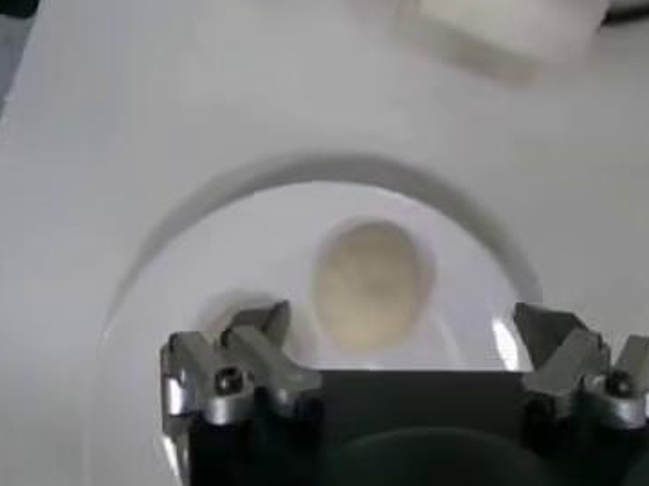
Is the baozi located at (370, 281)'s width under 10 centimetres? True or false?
True.
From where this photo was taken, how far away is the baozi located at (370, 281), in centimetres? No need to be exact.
40 centimetres.
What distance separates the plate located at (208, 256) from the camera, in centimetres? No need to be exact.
38 centimetres.
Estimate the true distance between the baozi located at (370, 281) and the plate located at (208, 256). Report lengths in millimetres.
108 millimetres.
